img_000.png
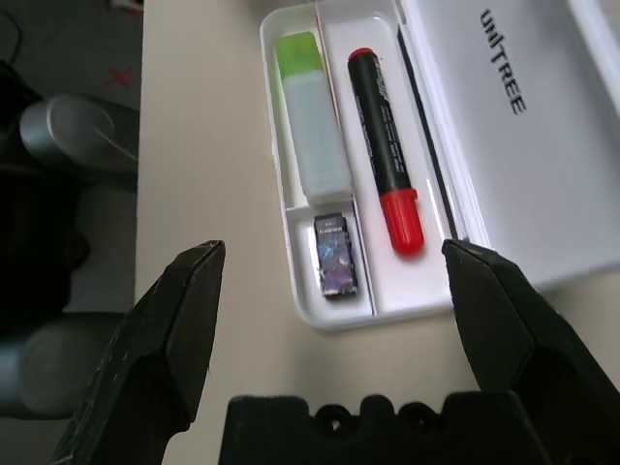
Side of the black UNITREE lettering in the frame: right.
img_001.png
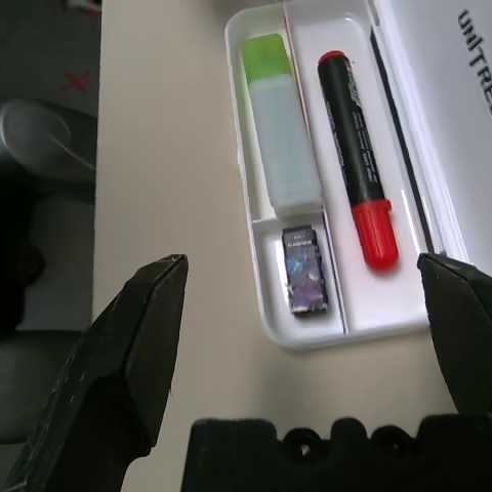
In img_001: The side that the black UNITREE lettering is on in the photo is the right.
